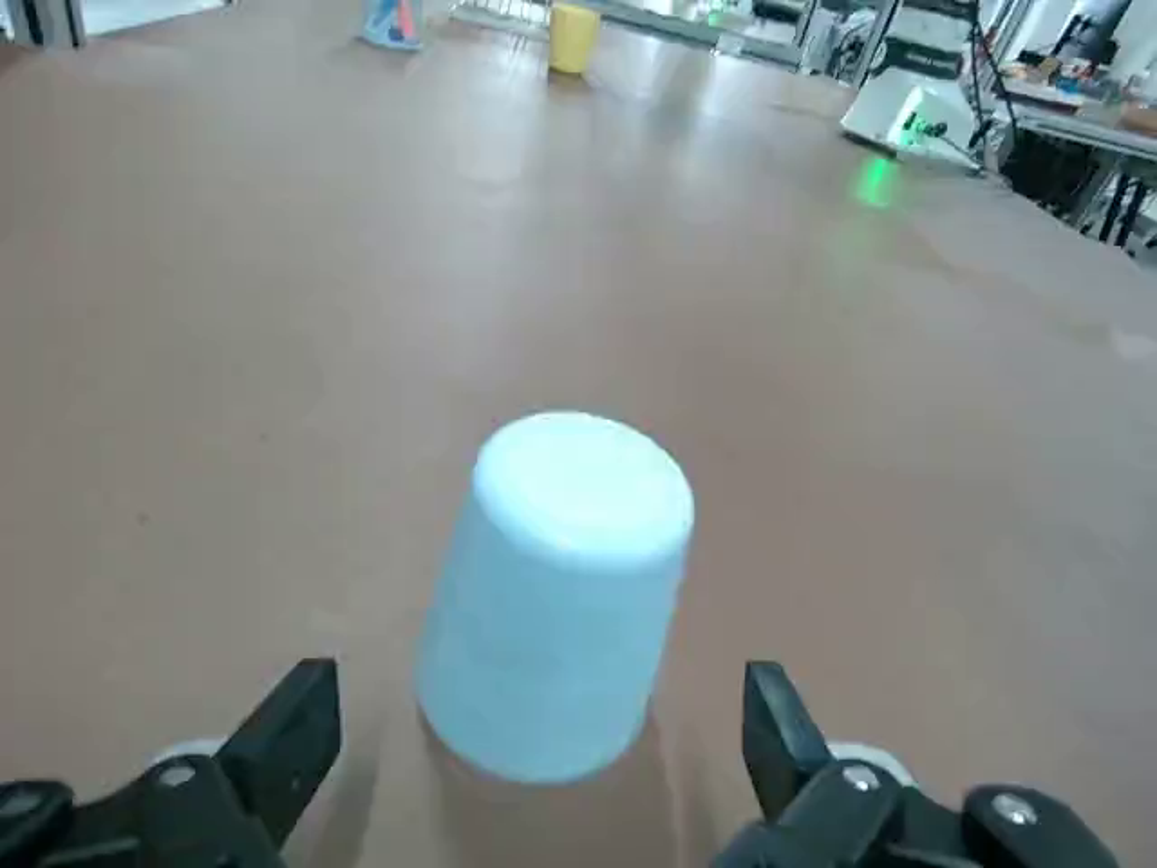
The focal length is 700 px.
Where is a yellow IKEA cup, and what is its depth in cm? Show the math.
Pixel: (572, 53)
Edge pixels: (550, 38), (595, 38)
Span in pixels = 595 - 550 = 45 px
Real span ≈ 7.0 cm
Distance from the camera = focal length × real span / span in pixels = 700 × 7.0 / 45 = 108.9 cm
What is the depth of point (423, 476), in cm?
28.3
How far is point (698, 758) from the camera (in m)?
0.210
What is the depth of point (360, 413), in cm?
30.6
